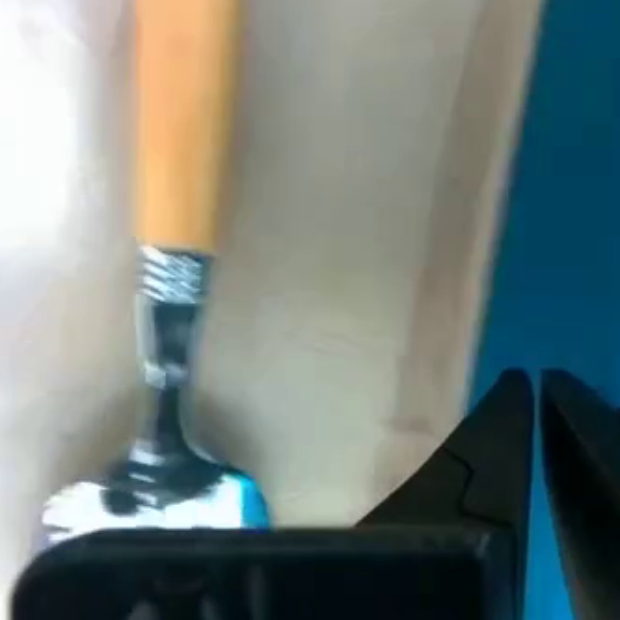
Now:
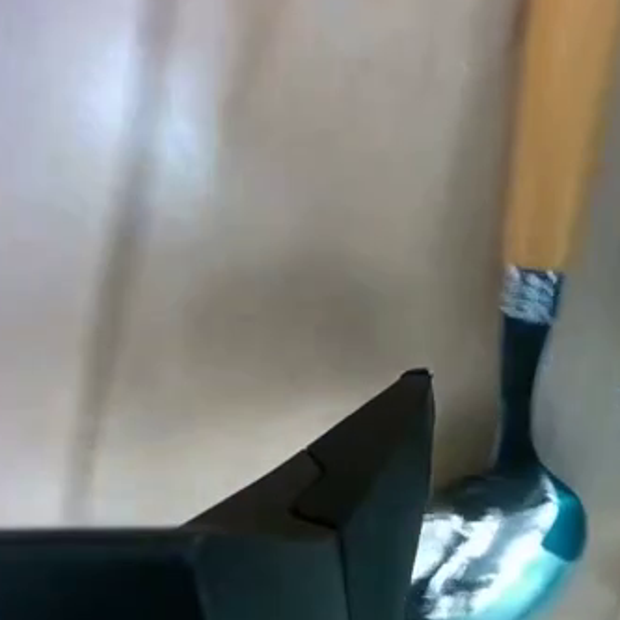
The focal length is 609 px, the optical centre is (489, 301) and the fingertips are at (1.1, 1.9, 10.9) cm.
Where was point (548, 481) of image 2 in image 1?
[211, 462]
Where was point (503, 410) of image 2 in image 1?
[150, 393]
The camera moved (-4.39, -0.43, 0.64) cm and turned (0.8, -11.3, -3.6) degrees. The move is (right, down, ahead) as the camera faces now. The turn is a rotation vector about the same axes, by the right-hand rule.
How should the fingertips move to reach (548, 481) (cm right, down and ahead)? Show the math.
Match in image 1: (211, 462)
Lens distortion: small
With the camera's turn undone = (211, 462) rotated by (-0.8, 11.3, 3.6) degrees = (336, 447)
Parallax in x = 336 - 548 = -212 px
Pixels from centre = 336 - 489 = -153 px
Depth = (focal length * move right - pixels from centre * move ahead) / parallax = (609 * (-4.39) - (-153) * 0.64) / (-212) = (-2673.51 - (-97.92)) / (-212) = -2575.59 / (-212) = 12.1 cm
Right of the camera = (x - centre x) * depth / focal length = (548 - 489) * 12.1 / 609 = 1.2 cm
Down from the camera = (y - centre y) * depth / focal length = (481 - 301) * 12.1 / 609 = 3.6 cm
Offset = (right, down, depth) - fingertips = (1.2, 3.6, 12.1) - (1.1, 1.9, 10.9) = (0.1, 1.7, 1.2) cm
Between the fingers? no
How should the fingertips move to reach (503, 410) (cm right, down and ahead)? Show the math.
Match in image 1: (150, 393)
Lens distortion: small
With the camera's turn undone = (150, 393) rotated by (-0.8, 11.3, 3.6) degrees = (288, 378)
Parallax in x = 288 - 503 = -215 px
Pixels from centre = 288 - 489 = -201 px
Depth = (focal length * move right - pixels from centre * move ahead) / parallax = (609 * (-4.39) - (-201) * 0.64) / (-215) = (-2673.51 - (-128.64)) / (-215) = -2544.87 / (-215) = 11.8 cm
Right of the camera = (x - centre x) * depth / focal length = (503 - 489) * 11.8 / 609 = 0.3 cm
Down from the camera = (y - centre y) * depth / focal length = (410 - 301) * 11.8 / 609 = 2.1 cm
Offset = (right, down, depth) - fingertips = (0.3, 2.1, 11.8) - (1.1, 1.9, 10.9) = (-0.8, 0.2, 0.9) cm
Between the fingers? maybe
